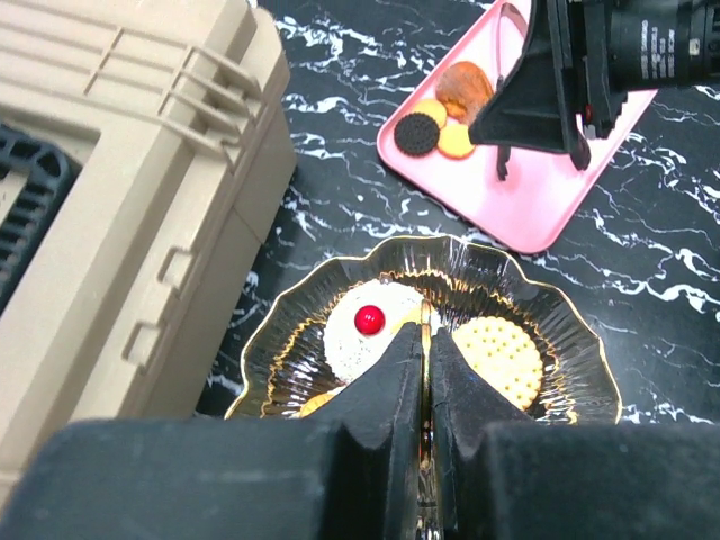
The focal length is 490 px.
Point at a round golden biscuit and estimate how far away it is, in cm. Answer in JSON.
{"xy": [496, 345], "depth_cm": 22.3}
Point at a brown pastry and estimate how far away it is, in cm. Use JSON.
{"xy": [464, 89], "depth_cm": 53.0}
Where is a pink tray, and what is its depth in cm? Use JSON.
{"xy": [520, 208], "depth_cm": 51.5}
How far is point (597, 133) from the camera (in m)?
0.284
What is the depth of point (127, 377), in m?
0.274
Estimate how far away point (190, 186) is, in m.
0.307
